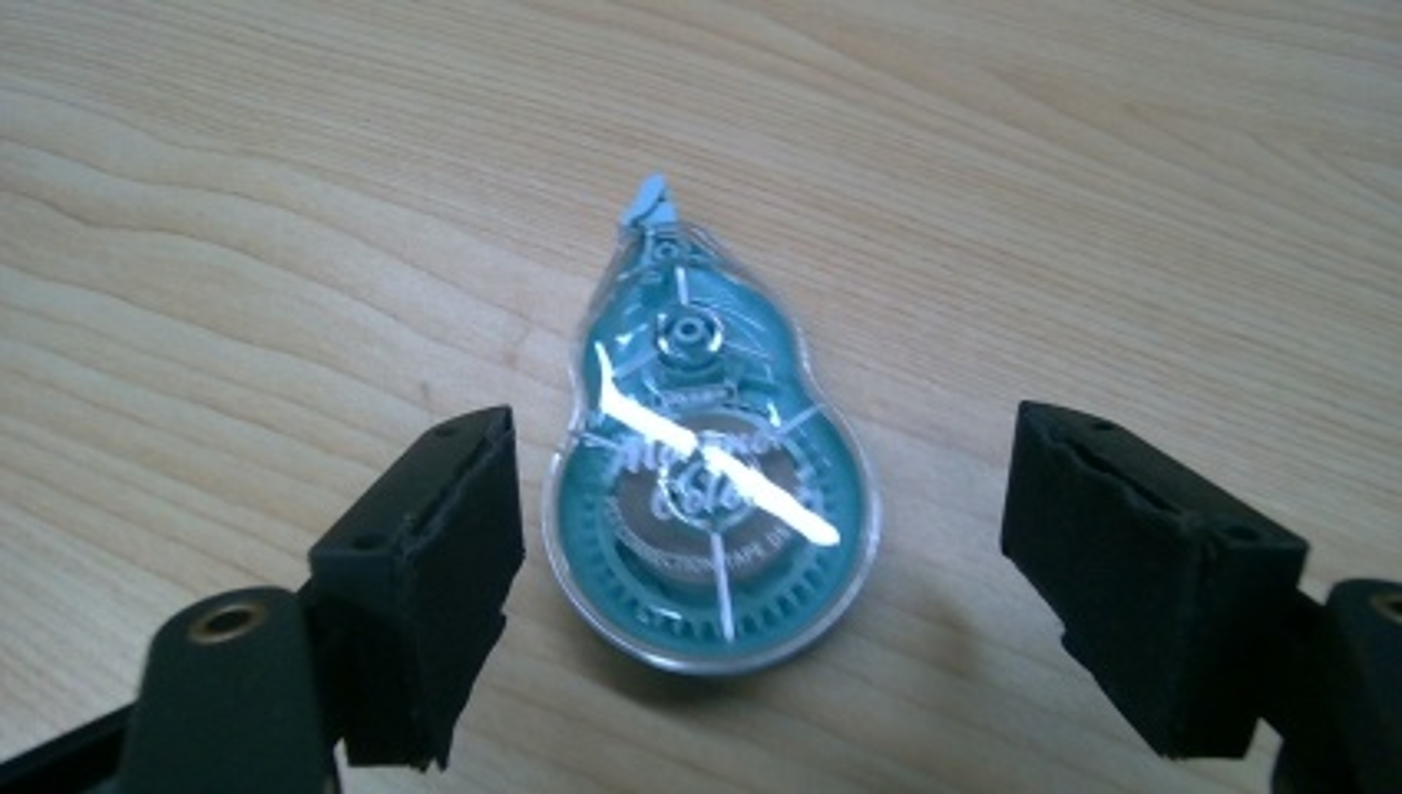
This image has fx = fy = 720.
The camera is 12 cm above the work surface.
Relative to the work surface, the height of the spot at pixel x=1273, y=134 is 0 cm.
